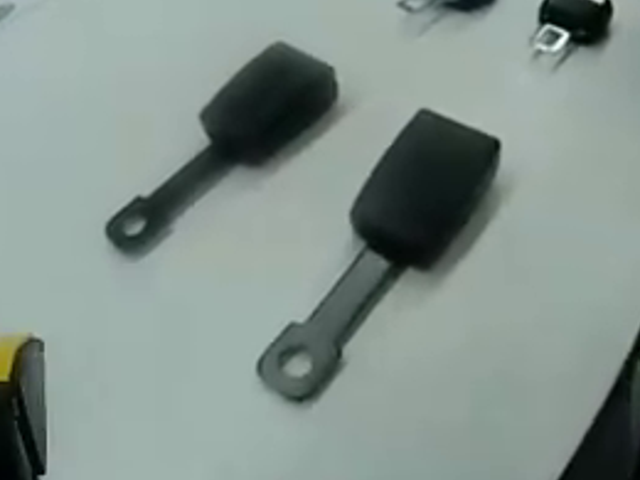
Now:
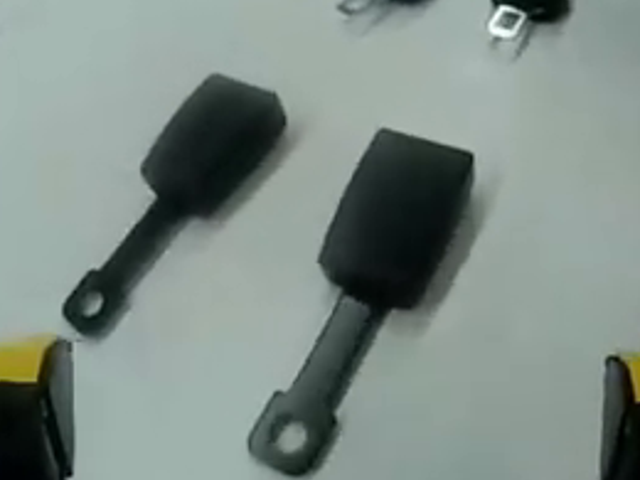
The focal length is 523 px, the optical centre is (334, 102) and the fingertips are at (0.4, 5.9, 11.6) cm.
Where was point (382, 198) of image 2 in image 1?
[414, 168]
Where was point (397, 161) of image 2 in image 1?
[432, 138]
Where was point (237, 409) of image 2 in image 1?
[253, 335]
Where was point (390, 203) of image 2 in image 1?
[420, 173]
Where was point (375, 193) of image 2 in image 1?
[408, 162]
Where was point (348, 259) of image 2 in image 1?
[375, 216]
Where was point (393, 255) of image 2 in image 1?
[417, 219]
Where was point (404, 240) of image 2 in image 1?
[429, 207]
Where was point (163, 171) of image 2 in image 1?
[221, 119]
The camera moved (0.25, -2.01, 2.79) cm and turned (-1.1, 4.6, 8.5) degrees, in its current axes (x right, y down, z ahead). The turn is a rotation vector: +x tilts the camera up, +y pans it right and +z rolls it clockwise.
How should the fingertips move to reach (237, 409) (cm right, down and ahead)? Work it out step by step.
Same point in image 1: (253, 335)
Lens distortion: too large to triangulate
Depth by eye ≈ 17.9 cm
Right of the camera ≈ -3.8 cm
Down from the camera ≈ 12.2 cm
From the fingertips = (right, down, depth) − fingertips = (-3.8, 12.2, 17.9) − (0.4, 5.9, 11.6) = (-4.2, 6.3, 6.3) cm
Would the fingertips close on that exact spot? no
